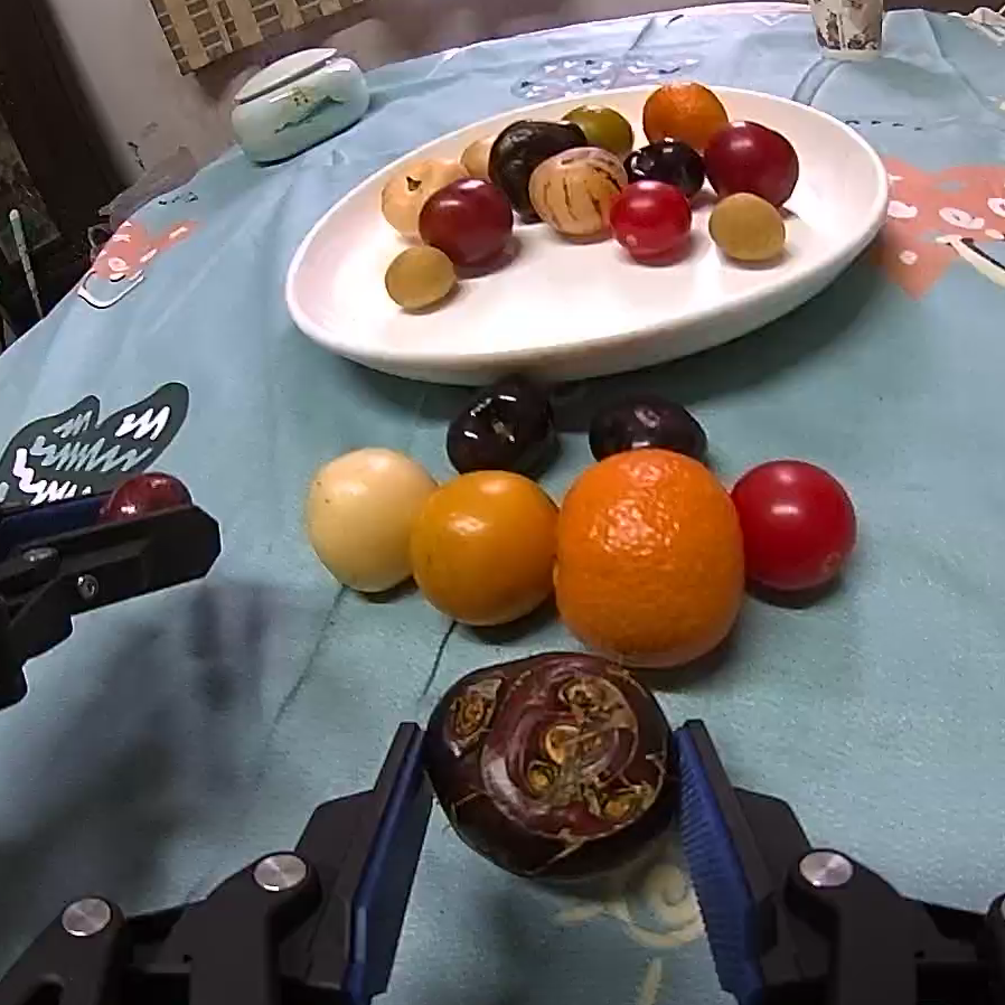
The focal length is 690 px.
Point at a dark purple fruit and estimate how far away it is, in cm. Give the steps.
Position in the image: (550, 752)
Edges: (436, 796), (668, 739)
Size in pixels = √((668 − 436)² + (796 − 739)²) = 239 px
True size ≈ 3.9 cm
Distance from the camera = focal length × true size / size in pixels = 690 × 3.9 / 239 = 11.3 cm
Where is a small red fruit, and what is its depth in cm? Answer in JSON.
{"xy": [748, 156], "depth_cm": 23.2}
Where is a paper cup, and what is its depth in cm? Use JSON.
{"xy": [860, 29], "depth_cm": 37.6}
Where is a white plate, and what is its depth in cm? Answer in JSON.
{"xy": [562, 312], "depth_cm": 24.1}
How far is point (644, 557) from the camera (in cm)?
13.2
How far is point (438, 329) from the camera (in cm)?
25.2
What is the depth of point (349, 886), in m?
0.07
